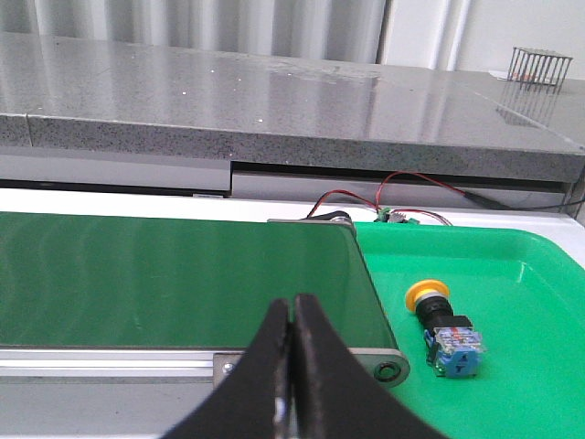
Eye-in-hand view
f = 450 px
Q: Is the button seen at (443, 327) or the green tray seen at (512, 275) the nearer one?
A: It looks like the button is nearer.
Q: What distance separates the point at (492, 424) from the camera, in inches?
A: The camera is 12 in from the point at (492, 424).
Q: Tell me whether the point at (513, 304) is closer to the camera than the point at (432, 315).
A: no
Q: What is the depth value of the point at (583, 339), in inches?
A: 15 in or so.
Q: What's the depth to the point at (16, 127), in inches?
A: I'd estimate 20 in.
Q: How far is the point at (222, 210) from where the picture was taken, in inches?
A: I'd estimate 21 in.
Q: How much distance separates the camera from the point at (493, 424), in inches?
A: 12 in from the camera.
